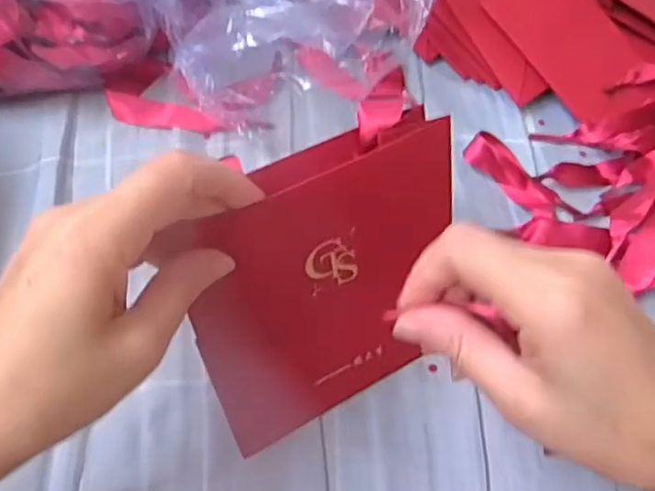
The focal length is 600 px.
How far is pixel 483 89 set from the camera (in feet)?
1.501

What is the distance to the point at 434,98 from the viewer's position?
0.456m

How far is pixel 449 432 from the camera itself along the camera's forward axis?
0.323 metres

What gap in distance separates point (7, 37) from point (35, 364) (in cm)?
28.6

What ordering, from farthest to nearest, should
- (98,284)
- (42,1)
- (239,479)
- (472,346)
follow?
(42,1)
(239,479)
(472,346)
(98,284)

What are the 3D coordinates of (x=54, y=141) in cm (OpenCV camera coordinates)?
(-19.0, -7.3, 41.3)

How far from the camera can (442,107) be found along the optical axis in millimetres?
452

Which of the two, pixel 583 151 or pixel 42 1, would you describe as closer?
pixel 42 1

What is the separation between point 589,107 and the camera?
0.431m

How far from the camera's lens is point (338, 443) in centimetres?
31.5

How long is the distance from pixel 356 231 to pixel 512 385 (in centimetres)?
10.0

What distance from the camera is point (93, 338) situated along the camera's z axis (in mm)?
189

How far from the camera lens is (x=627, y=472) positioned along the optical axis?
7.94 inches

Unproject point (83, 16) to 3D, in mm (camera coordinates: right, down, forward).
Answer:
(-156, -147, 381)

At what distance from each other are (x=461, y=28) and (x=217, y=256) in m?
0.299

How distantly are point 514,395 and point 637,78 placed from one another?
0.316 meters

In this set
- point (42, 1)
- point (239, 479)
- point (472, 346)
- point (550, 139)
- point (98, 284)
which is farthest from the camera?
point (550, 139)

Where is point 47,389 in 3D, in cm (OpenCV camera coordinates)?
(-8.6, 4.4, 18.0)

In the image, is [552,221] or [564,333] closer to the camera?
[564,333]

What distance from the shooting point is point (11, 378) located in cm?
17.6

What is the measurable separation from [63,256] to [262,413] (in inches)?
5.90

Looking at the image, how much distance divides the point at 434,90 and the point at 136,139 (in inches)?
8.79

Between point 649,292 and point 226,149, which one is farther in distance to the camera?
point 226,149
